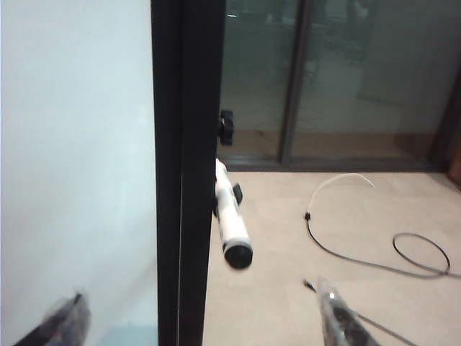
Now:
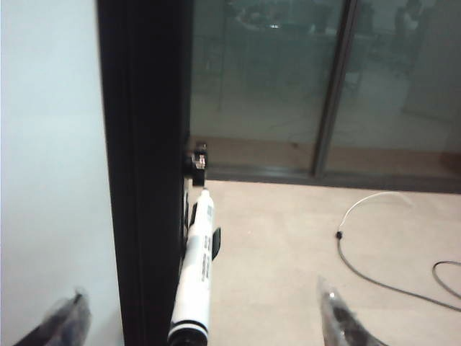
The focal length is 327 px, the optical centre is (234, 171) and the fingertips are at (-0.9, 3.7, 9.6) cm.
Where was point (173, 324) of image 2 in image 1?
[226, 243]
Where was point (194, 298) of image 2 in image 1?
[236, 226]
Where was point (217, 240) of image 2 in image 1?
[238, 191]
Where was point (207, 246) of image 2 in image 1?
[233, 194]
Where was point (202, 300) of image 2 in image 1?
[241, 227]
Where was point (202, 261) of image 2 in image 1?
[234, 204]
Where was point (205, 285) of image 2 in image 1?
[240, 218]
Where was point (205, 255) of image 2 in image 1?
[234, 200]
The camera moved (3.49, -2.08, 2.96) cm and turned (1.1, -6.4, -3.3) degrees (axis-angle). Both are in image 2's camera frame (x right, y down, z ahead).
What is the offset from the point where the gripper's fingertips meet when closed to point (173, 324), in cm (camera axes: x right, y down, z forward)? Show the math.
Same point in image 1: (226, 243)
Lens distortion: small
With the camera's turn undone = (226, 243) rotated by (-1.1, 6.4, 3.3) degrees = (258, 250)
Shift in x = 258 - 173 = 85 px
Pixels from centre = 258 - 234 = 24 px
Depth = (focal length × move right - pixels from centre × move ahead) / shift = (327 × 3.49 - 24 × 2.96) / 85 = (1141.23 - 71.04) / 85 = 1070.19 / 85 = 12.6 cm
Right of the camera = (x - centre x) × depth / focal length = (173 - 234) × 12.6 / 327 = -2.4 cm
Down from the camera = (y - centre y) × depth / focal length = (324 - 171) × 12.6 / 327 = 5.9 cm
Offset = (right, down, depth) - fingertips = (-2.4, 5.9, 12.6) - (-0.9, 3.7, 9.6) = (-1.5, 2.2, 3.0) cm
Between the fingers? no
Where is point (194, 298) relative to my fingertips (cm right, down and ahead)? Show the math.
Same point in image 1: (236, 226)
Lens distortion: small
With the camera's turn undone = (236, 226) rotated by (-1.1, 6.4, 3.3) degrees = (269, 234)
Shift in x = 269 - 194 = 75 px
Pixels from centre = 269 - 234 = 35 px
Depth = (focal length × move right - pixels from centre × move ahead) / shift = (327 × 3.49 - 35 × 2.96) / 75 = (1141.23 - 103.6) / 75 = 1037.63 / 75 = 13.8 cm
Right of the camera = (x - centre x) × depth / focal length = (194 - 234) × 13.8 / 327 = -1.7 cm
Down from the camera = (y - centre y) × depth / focal length = (298 - 171) × 13.8 / 327 = 5.4 cm
Offset = (right, down, depth) - fingertips = (-1.7, 5.4, 13.8) - (-0.9, 3.7, 9.6) = (-0.8, 1.7, 4.2) cm
Between the fingers? no
